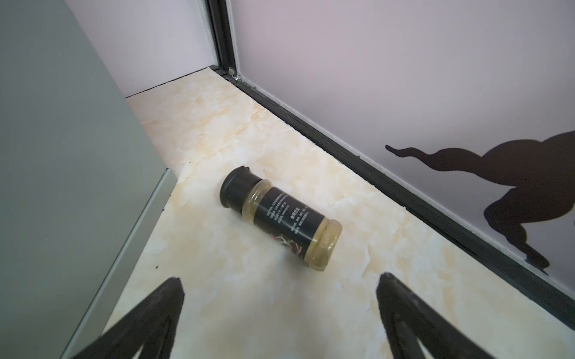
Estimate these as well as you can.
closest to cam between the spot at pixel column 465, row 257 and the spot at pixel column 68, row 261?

The spot at pixel column 68, row 261

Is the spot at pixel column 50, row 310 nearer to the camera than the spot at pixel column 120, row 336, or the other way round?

The spot at pixel column 120, row 336

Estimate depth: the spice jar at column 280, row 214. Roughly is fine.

About 162 millimetres

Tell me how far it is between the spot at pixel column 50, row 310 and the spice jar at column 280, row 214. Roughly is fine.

About 146 millimetres

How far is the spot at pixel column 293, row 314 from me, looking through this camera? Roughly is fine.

About 156 millimetres

